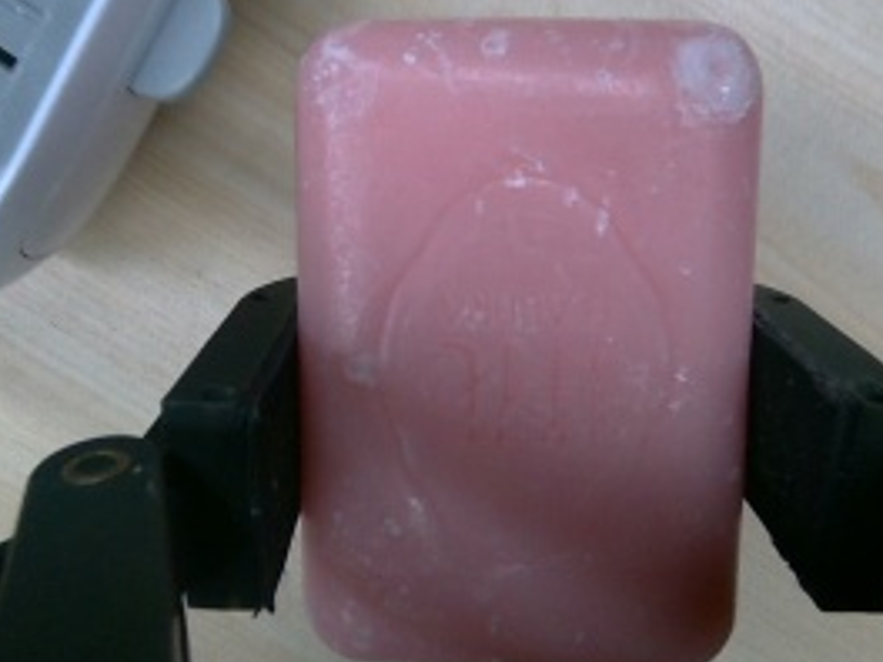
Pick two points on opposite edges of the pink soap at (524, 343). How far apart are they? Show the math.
Actual span ≈ 4.8 cm
Edge pixels: (301, 336), (746, 351)
Apparent span = √((746 - 301)² + (351 - 336)²) = 445 px
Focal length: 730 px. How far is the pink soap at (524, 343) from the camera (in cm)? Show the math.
Depth = focal length · actual span / apparent span = 730 · 4.8 / 445 = 7.9 cm
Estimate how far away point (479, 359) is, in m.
0.077
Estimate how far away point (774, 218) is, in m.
0.148
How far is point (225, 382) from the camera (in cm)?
7.1
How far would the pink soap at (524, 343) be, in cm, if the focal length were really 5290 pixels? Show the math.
Depth = focal length · actual span / apparent span = 5290 · 4.8 / 445 = 57.1 cm
